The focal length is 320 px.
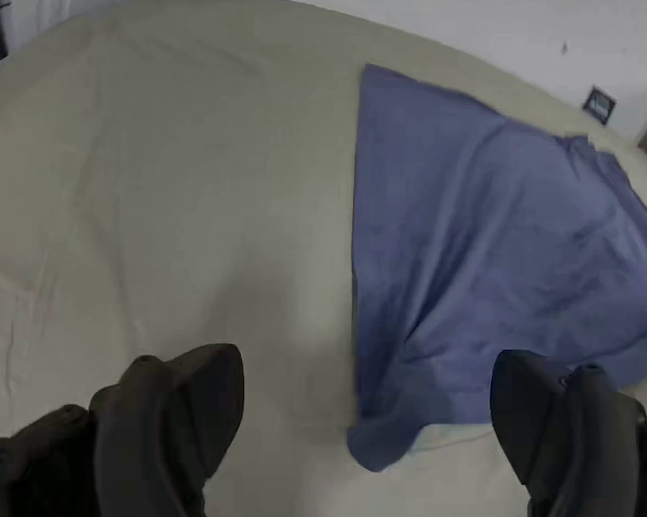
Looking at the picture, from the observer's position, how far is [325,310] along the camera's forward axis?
0.21m

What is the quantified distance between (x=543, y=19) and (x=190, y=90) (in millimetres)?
1168

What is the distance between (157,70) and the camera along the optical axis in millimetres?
333

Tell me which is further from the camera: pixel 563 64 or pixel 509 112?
pixel 563 64

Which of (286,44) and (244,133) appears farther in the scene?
(286,44)

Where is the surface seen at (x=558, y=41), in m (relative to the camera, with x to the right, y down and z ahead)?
(0.838, -0.778, 0.726)

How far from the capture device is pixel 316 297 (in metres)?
0.21

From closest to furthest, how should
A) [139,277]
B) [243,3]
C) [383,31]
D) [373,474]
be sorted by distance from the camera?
[373,474], [139,277], [243,3], [383,31]

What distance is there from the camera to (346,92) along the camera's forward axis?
379 millimetres

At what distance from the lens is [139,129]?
262mm

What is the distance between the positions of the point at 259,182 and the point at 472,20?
1046mm

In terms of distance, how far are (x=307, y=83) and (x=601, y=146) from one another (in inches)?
33.15

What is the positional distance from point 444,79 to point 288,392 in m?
0.61

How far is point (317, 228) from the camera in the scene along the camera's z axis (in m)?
0.24

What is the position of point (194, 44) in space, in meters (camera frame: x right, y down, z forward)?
(-0.222, -0.330, 0.401)

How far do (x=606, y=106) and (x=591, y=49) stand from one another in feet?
0.96

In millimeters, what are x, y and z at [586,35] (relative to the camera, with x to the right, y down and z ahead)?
(958, -809, 663)

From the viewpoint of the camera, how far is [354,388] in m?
0.19

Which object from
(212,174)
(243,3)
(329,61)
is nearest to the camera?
(212,174)

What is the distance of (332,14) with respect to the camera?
743mm

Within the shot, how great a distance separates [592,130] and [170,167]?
3.709 feet

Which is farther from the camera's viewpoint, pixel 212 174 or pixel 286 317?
pixel 212 174

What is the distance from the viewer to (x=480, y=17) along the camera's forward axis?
0.75m
